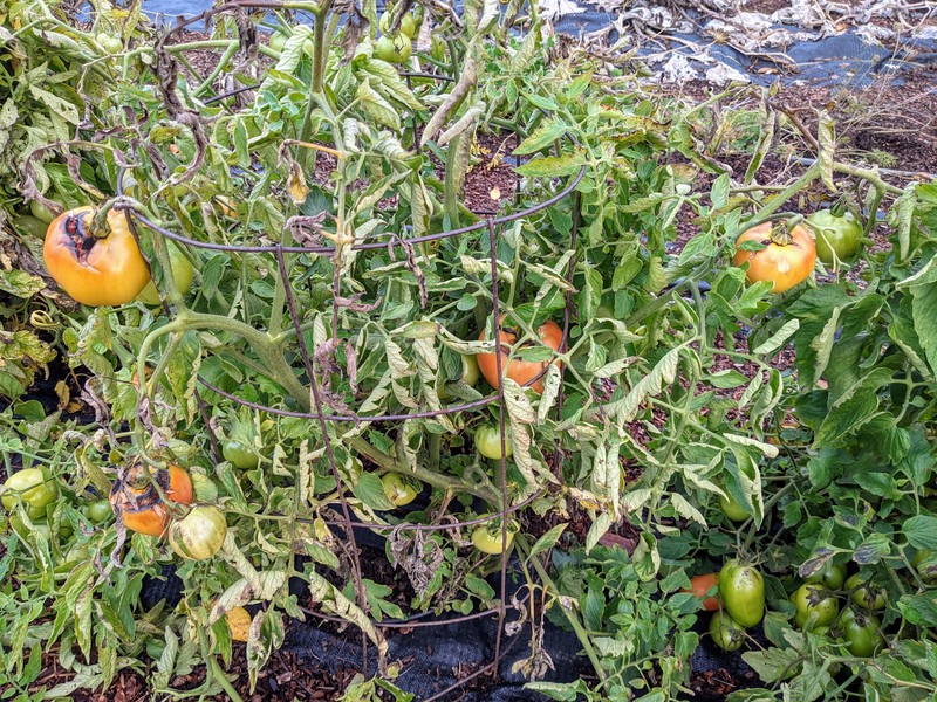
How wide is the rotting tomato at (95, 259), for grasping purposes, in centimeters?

8.9 centimeters

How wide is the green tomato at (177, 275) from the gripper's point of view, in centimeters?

5.0 centimeters

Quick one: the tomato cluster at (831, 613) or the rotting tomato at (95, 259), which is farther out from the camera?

The tomato cluster

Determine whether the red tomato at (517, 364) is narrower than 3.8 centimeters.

Nope

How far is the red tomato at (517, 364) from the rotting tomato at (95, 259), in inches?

14.7 inches

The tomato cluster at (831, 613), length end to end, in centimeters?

10.5 centimeters

